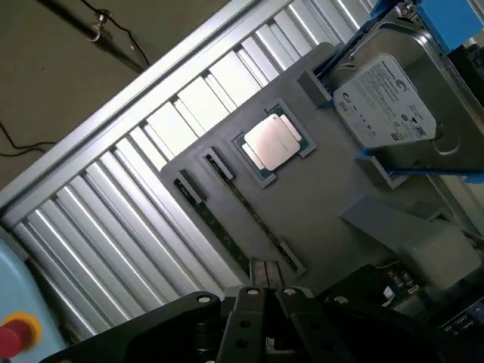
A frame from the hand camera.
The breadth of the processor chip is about 4.3 centimeters.
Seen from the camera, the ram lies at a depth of 29.2 centimeters.
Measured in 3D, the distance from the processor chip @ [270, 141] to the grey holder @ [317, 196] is 7.1 centimeters.
